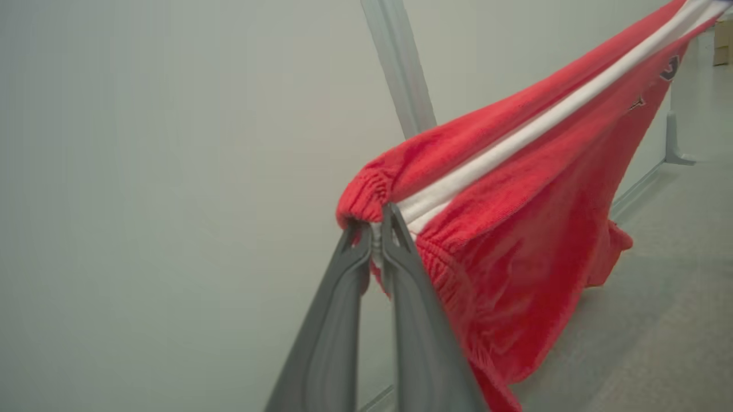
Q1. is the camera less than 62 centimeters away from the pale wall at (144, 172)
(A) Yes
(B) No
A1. A

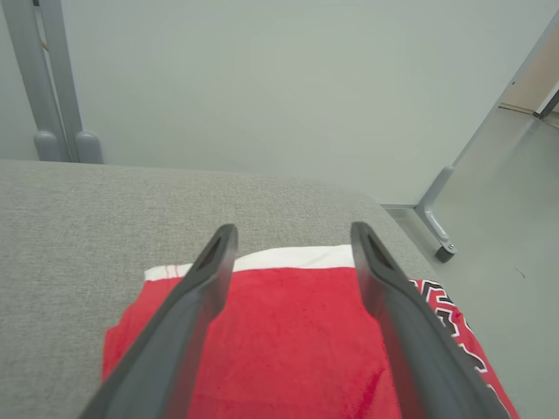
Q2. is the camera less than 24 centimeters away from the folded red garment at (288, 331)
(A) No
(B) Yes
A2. B

